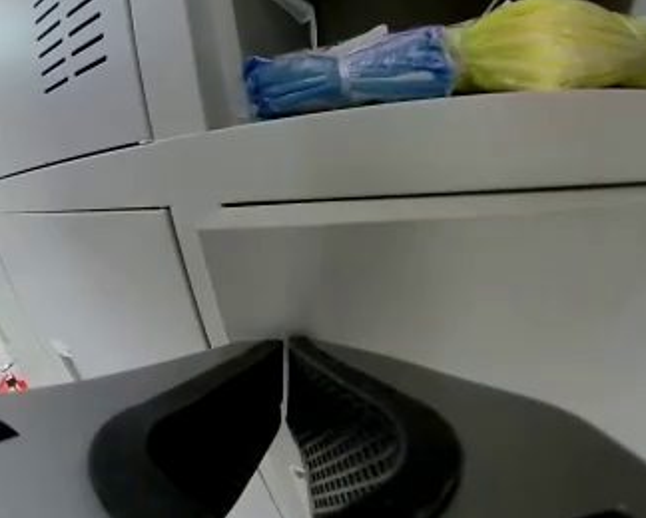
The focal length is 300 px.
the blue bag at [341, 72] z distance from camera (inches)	4.3
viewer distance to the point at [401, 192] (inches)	3.9
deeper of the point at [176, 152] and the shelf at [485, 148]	point at [176, 152]
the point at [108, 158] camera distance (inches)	4.9
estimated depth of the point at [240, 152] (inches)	4.2
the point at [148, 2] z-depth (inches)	3.2
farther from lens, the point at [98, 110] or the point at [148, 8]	point at [98, 110]
